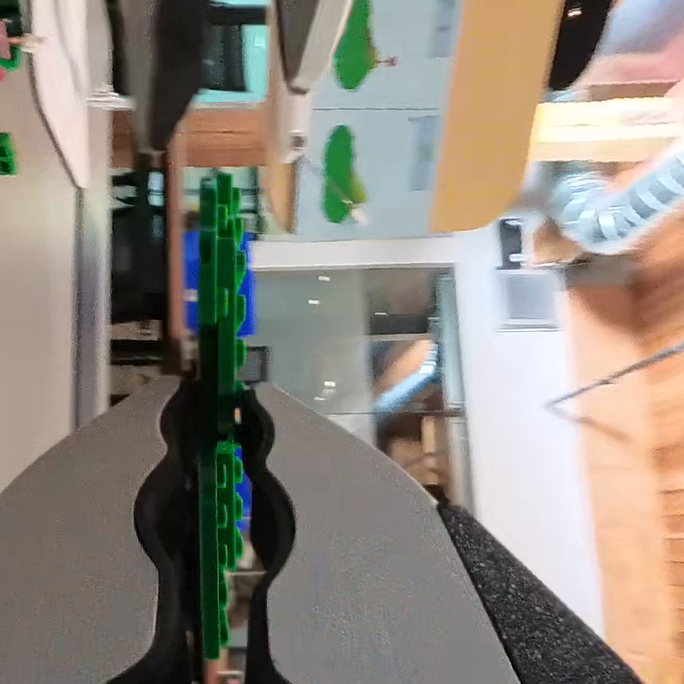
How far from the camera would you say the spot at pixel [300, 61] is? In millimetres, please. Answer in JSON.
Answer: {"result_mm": 142}
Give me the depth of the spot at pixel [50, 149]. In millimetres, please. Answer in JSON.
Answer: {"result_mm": 419}
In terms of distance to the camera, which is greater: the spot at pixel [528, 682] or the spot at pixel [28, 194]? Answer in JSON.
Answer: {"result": "spot at pixel [28, 194]"}
